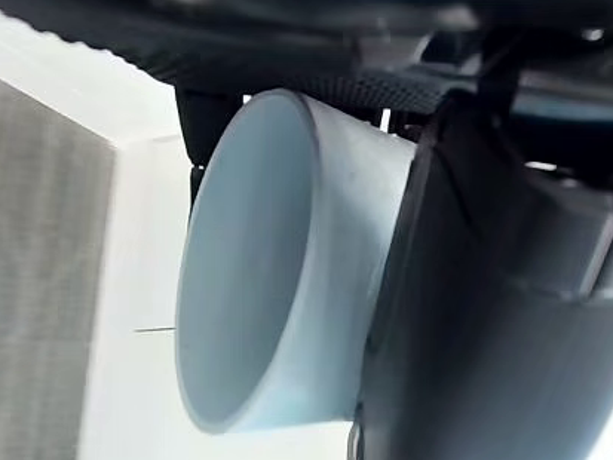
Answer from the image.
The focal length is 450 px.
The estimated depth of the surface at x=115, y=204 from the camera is 960 mm.
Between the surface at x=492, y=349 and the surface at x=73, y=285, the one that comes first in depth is the surface at x=492, y=349.
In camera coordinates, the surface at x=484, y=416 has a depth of 71 mm.
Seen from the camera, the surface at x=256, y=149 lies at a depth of 129 mm.
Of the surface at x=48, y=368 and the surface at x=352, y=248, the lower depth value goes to the surface at x=352, y=248.
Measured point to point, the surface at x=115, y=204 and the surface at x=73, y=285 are 185 mm apart.
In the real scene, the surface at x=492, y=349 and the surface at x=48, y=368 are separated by 872 mm, point to point.
